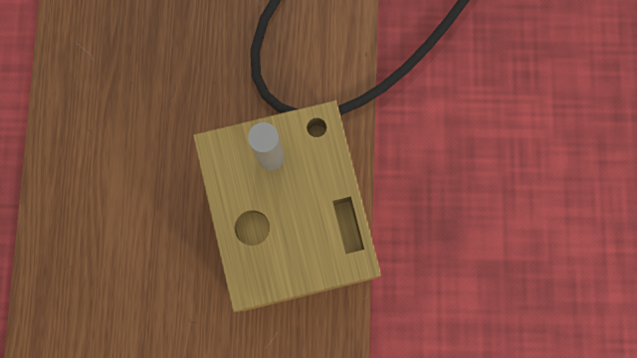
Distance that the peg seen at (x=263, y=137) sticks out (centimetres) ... 5
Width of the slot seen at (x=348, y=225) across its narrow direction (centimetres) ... 1
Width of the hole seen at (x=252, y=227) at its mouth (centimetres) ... 2
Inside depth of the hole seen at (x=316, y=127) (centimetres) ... 2
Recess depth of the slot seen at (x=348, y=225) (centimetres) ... 2
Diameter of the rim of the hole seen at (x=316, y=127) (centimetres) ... 1
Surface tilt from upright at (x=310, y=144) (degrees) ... 90
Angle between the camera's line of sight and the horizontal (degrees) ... 81
